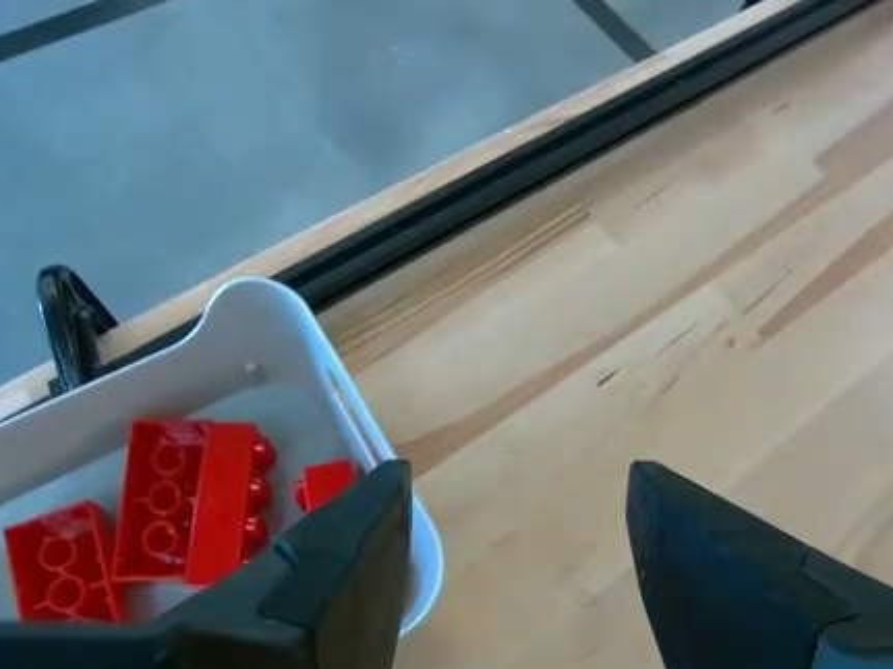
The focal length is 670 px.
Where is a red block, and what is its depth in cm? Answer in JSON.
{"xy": [61, 545], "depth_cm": 26.1}
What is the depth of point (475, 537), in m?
0.303
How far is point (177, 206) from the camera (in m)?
1.339
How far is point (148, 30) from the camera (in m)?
1.503
